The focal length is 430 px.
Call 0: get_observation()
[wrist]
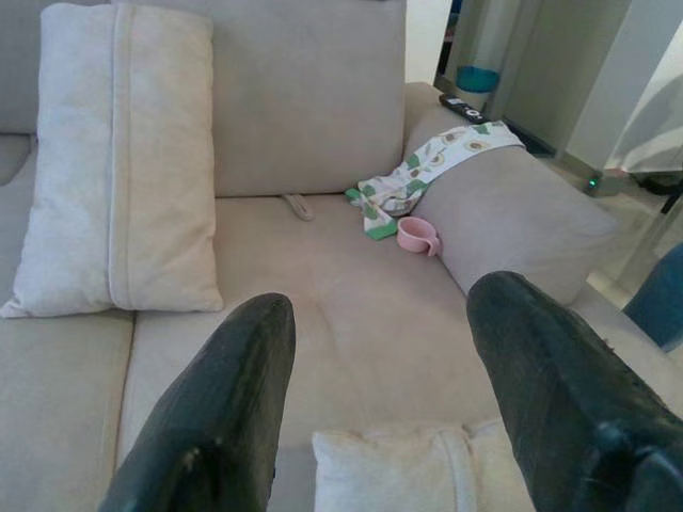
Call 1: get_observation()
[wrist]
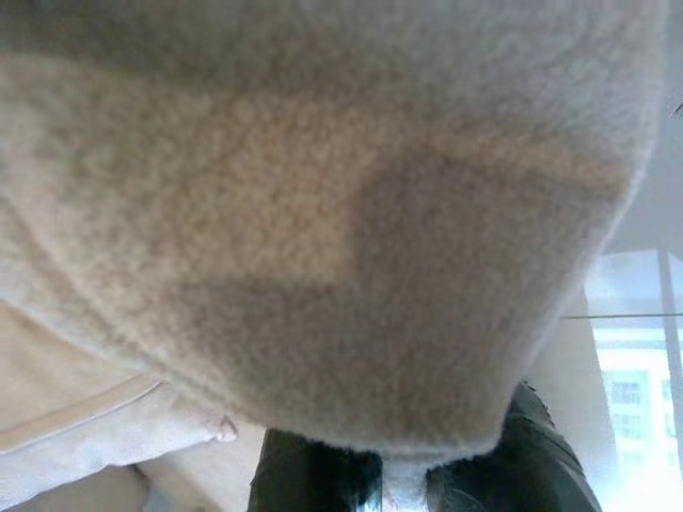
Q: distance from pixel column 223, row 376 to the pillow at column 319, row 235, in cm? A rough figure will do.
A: about 2 centimeters
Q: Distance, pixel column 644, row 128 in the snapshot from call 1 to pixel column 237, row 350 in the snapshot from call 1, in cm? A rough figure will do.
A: about 6 centimeters
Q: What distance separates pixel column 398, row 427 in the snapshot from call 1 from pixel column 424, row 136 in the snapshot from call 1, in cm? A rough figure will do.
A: about 4 centimeters
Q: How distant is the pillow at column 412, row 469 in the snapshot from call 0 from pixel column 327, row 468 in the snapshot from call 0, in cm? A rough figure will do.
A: about 8 centimeters
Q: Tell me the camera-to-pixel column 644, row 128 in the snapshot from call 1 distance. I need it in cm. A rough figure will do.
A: about 6 centimeters
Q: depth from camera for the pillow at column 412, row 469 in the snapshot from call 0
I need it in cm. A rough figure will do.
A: about 41 centimeters
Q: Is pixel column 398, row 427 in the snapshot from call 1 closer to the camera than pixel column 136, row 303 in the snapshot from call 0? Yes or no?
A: yes
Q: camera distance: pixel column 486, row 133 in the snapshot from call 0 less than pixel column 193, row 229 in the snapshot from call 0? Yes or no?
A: no
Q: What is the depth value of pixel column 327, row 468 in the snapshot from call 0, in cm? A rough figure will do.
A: about 40 centimeters
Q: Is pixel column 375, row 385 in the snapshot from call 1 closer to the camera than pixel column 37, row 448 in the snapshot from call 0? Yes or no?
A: yes
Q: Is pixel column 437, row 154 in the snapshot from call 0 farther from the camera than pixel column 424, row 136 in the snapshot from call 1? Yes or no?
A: yes
